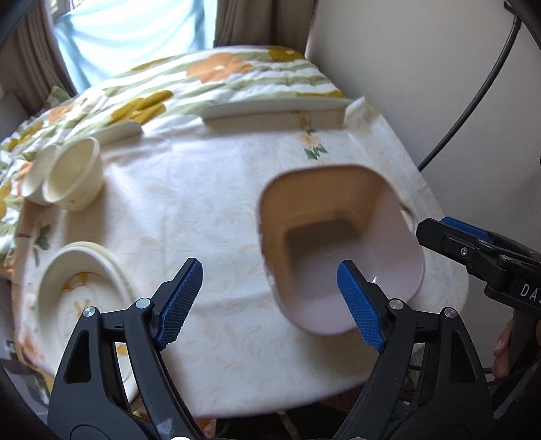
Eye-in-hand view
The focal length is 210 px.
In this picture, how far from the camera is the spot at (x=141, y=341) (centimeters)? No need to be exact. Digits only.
5
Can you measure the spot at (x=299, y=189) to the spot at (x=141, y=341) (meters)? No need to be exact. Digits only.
0.17
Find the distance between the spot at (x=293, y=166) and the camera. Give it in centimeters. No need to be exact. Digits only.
27
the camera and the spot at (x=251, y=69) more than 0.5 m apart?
yes
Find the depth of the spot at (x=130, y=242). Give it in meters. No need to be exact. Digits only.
0.19
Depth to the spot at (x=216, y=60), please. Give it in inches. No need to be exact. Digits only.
30
